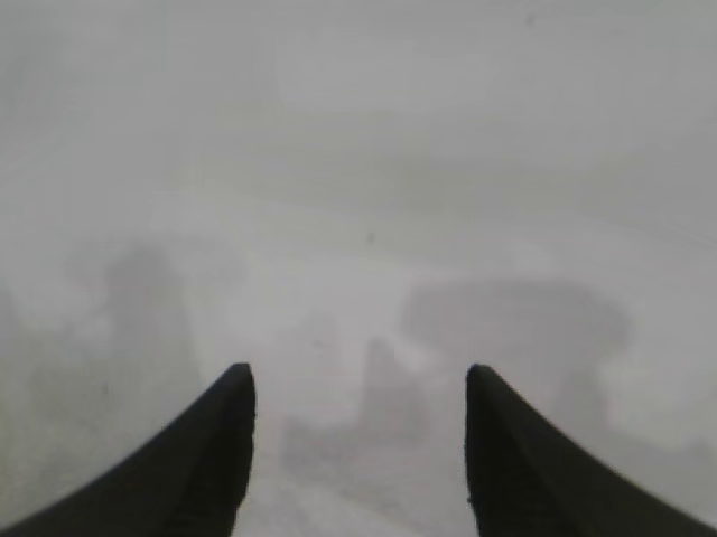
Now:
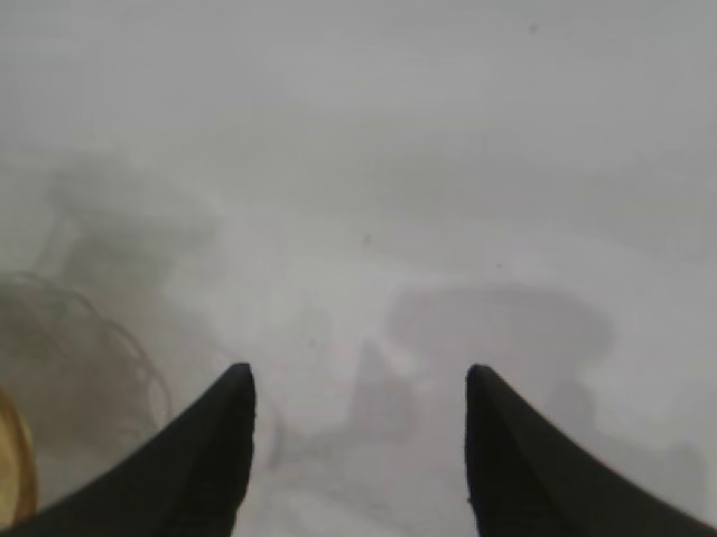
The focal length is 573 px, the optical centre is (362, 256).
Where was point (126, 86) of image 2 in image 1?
[128, 89]
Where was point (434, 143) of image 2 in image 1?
[437, 139]
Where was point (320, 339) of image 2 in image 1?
[327, 339]
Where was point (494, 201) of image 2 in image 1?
[500, 196]
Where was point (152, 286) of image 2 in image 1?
[158, 289]
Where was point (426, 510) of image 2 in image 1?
[436, 510]
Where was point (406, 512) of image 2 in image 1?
[415, 512]
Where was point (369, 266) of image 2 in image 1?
[374, 264]
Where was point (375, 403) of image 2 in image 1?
[383, 402]
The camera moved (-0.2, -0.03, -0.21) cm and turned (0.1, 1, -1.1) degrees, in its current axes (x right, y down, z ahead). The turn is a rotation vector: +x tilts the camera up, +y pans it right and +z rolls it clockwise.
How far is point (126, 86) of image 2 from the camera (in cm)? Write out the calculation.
Same point in image 1: (128, 89)
Lens distortion: small
Corrected for the turn = (128, 89) rotated by (-0.1, -1, 1.1) degrees = (120, 84)
Shift in x = 120 - 126 = -6 px, too small to triangulate
Depth by eye ≈ 29.1 cm
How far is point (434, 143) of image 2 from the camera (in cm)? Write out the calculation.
Same point in image 1: (437, 139)
Lens distortion: small
Corrected for the turn = (437, 139) rotated by (-0.1, -1, 1.1) degrees = (429, 142)
Shift in x = 429 - 434 = -5 px, too small to triangulate
Depth by eye ≈ 24.4 cm
